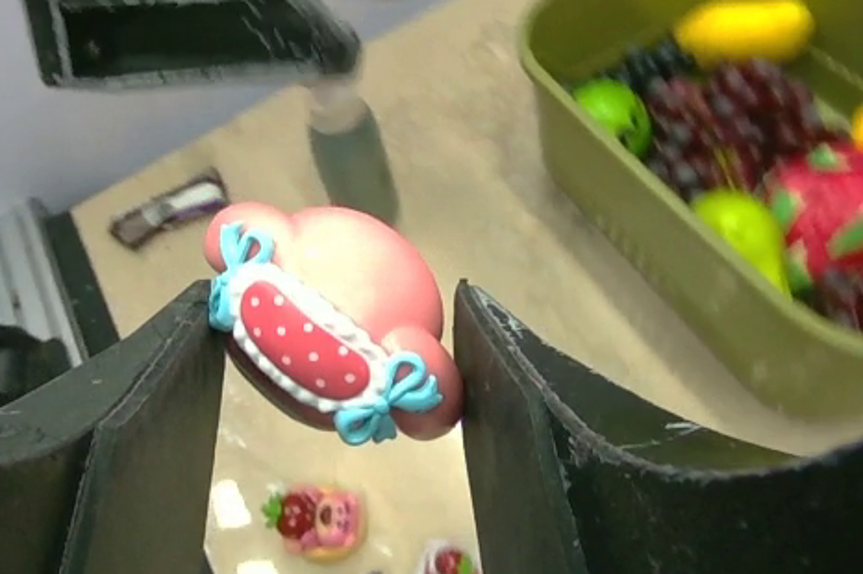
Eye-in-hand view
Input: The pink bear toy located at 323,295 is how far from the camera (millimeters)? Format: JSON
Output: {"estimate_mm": 119}
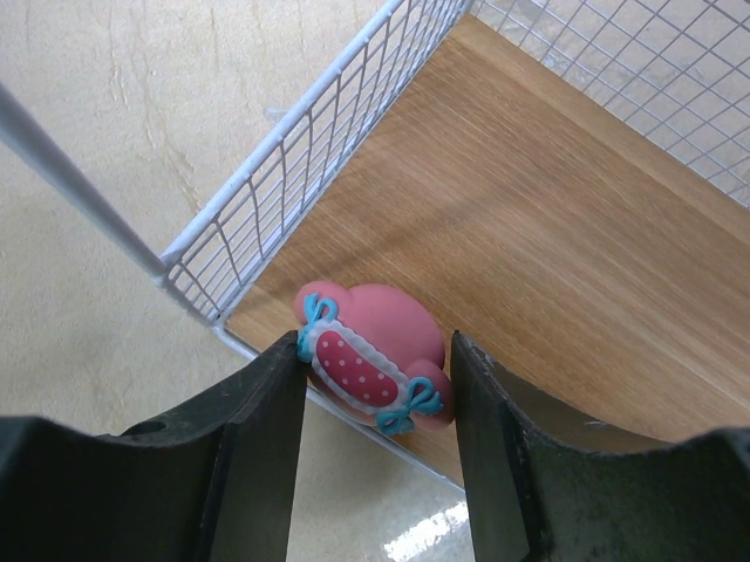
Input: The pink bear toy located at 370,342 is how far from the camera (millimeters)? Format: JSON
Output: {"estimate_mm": 120}
